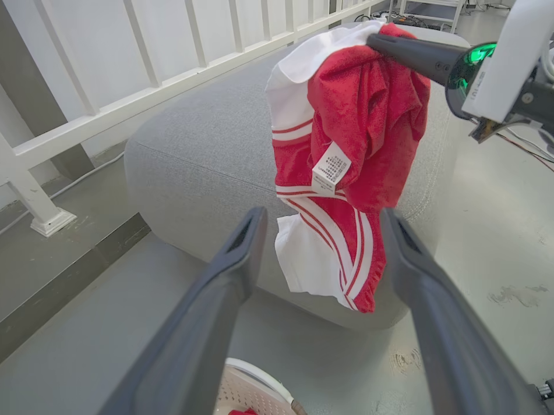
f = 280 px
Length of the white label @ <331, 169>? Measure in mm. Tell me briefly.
42 mm end to end.
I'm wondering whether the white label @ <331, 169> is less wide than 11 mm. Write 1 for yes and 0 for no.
0
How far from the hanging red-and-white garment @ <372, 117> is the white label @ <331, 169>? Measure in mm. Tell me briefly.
They're about 51 mm apart.
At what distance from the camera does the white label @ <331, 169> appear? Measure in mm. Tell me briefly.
Somewhere near 221 mm.
